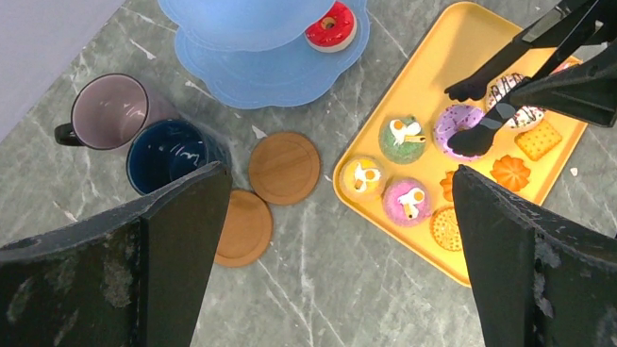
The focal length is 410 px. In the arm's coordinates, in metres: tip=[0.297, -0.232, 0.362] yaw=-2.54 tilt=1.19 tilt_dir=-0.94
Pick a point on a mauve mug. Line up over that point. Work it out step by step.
Mauve mug: at (119, 106)
Where the gripper would land: (370, 226)
Offset right in the picture ≈ -0.303 m
Offset up in the picture ≈ 0.136 m
Picture right, in the arm's axes = (cos(yaw), sin(yaw)) = (cos(-2.54), sin(-2.54)) = (-0.824, -0.566)
Picture up, in the arm's axes = (-sin(yaw), cos(yaw)) = (0.566, -0.824)
Move = offset right × picture right + offset up × picture up = -0.303 × (-0.824, -0.566) + 0.136 × (0.566, -0.824) = (0.327, 0.059) m
New position = tip + move = (0.297, -0.232) + (0.327, 0.059) = (0.624, -0.173) m
Length of the move = √(0.327² + 0.059²) = 0.332 m
Lined up to begin with (within 0.02 m)? 0.332 ≥ 0.02, so no
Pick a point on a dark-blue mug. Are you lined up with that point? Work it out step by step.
Dark-blue mug: at (172, 149)
Where the gripper would land: (370, 226)
Offset right in the picture ≈ -0.235 m
Offset up in the picture ≈ 0.085 m
Picture right, in the arm's axes = (cos(yaw), sin(yaw)) = (cos(-2.54), sin(-2.54)) = (-0.824, -0.566)
Picture up, in the arm's axes = (-sin(yaw), cos(yaw)) = (0.566, -0.824)
Move = offset right × picture right + offset up × picture up = -0.235 × (-0.824, -0.566) + 0.085 × (0.566, -0.824) = (0.242, 0.063) m
New position = tip + move = (0.297, -0.232) + (0.242, 0.063) = (0.539, -0.169) m
Length of the move = √(0.242² + 0.063²) = 0.250 m
Lined up (within 0.02 m)? 0.250 ≥ 0.02, so no
